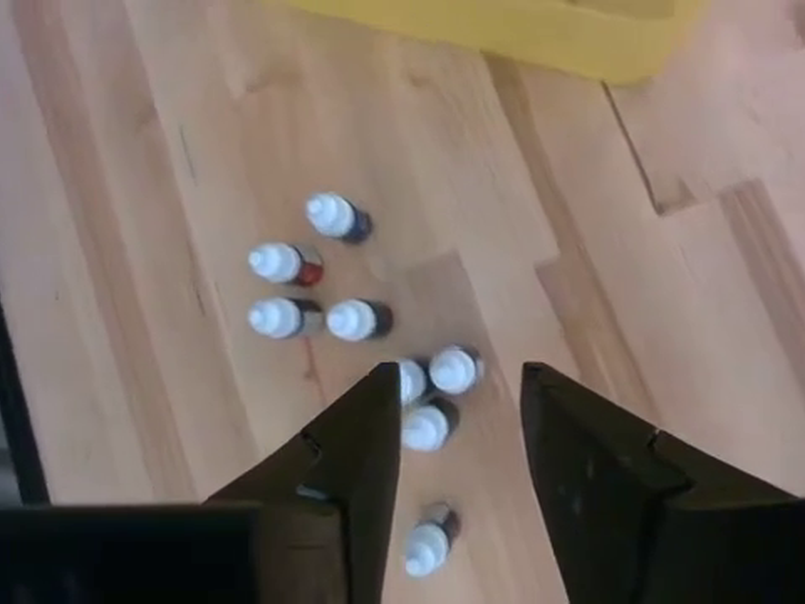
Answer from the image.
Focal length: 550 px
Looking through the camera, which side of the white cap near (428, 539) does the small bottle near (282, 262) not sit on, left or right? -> right
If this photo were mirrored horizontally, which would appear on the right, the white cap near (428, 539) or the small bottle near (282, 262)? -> the small bottle
